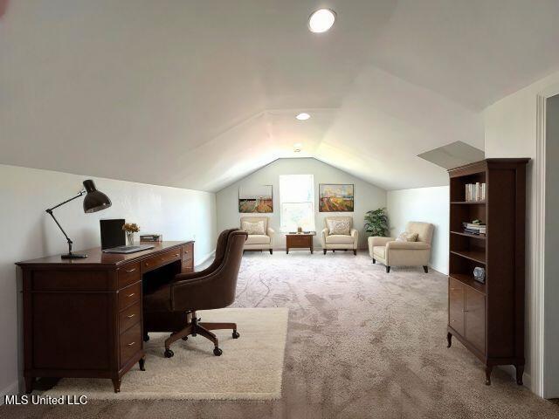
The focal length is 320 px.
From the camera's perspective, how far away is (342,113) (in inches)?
175

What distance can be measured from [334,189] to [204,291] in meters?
6.84

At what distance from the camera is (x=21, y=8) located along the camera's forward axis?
4.17 ft

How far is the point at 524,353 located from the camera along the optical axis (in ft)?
7.52

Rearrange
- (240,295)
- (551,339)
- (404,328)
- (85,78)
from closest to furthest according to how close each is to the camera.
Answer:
(85,78), (551,339), (404,328), (240,295)

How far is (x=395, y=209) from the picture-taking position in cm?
827

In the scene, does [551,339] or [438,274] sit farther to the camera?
[438,274]

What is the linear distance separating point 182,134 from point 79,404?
2539 millimetres

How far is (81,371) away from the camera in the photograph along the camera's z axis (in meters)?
2.13

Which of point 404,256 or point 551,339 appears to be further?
point 404,256

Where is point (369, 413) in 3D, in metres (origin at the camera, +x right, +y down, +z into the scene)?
(0.55, 1.26, 1.96)

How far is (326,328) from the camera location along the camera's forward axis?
328cm

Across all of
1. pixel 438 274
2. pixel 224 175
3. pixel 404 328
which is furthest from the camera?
pixel 224 175

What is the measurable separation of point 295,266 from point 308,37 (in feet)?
16.2

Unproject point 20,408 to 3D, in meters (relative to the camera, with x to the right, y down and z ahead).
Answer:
(-1.65, 1.27, 2.03)

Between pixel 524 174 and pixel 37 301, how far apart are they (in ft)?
11.5

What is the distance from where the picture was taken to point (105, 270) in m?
2.12

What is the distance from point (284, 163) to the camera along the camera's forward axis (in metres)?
9.12

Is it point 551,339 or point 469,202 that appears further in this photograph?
point 469,202

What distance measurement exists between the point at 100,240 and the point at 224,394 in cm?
199

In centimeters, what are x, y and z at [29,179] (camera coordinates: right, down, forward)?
(-182, -22, 232)

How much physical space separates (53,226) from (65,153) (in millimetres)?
603

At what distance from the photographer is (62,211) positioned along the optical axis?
266cm
